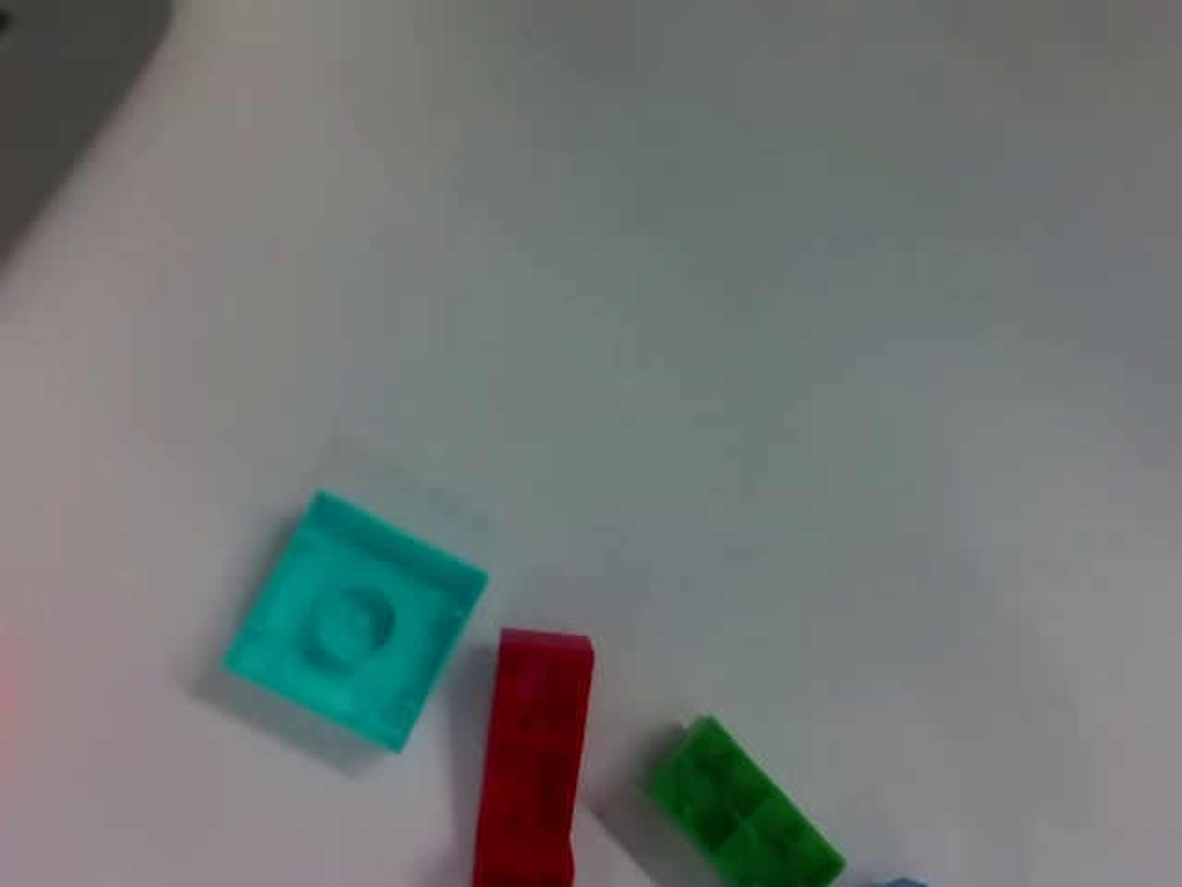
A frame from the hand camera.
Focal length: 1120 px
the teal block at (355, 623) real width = 31 mm
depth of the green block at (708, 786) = 184 mm
